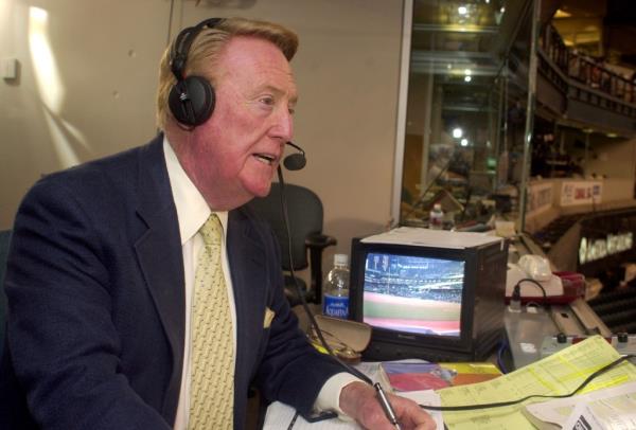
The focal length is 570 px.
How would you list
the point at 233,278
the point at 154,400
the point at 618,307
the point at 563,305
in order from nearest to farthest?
the point at 154,400
the point at 233,278
the point at 563,305
the point at 618,307

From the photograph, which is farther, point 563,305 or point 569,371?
point 563,305

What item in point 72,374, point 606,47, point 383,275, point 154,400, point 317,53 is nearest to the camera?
point 72,374

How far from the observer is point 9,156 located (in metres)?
3.42

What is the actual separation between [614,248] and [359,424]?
16.5 meters

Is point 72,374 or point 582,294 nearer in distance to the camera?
point 72,374

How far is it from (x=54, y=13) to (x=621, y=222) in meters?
15.3

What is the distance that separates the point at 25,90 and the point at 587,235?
1226 cm

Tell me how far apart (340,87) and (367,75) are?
0.52ft

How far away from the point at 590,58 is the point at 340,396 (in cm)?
1535

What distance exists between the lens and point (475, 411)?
0.97 metres

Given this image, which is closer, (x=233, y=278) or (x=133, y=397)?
(x=133, y=397)

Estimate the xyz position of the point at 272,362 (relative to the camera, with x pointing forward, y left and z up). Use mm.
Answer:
(1146, 91, -299)

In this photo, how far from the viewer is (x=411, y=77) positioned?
3.20 m

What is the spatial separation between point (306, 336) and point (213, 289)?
0.33 m

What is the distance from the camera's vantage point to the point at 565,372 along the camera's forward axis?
3.59 feet

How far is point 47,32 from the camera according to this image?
3287 mm

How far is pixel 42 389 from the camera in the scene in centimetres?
73

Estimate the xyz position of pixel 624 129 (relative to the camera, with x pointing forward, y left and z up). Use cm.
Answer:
(1600, -865, 241)

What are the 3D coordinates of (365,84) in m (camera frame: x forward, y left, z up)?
(3.15, -0.26, 0.73)

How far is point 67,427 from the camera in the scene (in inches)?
28.3

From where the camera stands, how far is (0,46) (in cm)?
336

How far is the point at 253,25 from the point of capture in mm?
1021
